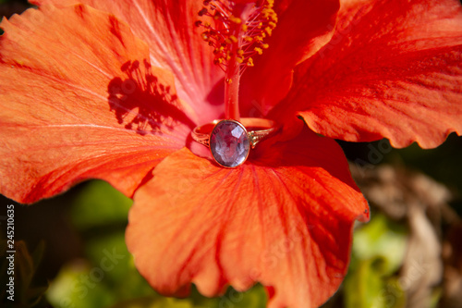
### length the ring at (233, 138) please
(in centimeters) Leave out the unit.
2.0

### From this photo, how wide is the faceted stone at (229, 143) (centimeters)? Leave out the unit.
0.9

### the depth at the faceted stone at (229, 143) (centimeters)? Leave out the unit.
16.2

